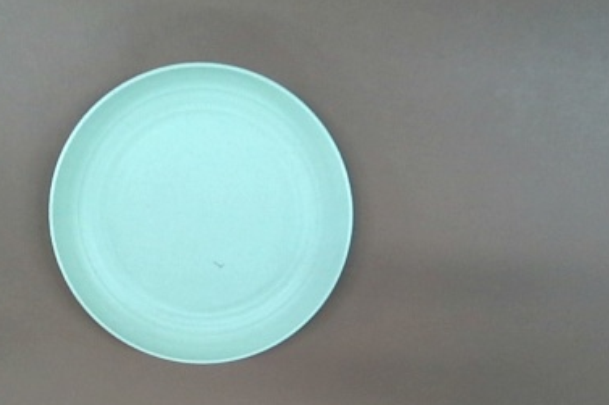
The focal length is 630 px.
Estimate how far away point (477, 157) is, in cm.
48.2
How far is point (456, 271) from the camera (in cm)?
50.3
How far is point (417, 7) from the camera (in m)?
0.455
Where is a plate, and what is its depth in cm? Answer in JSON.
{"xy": [202, 196], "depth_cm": 48.0}
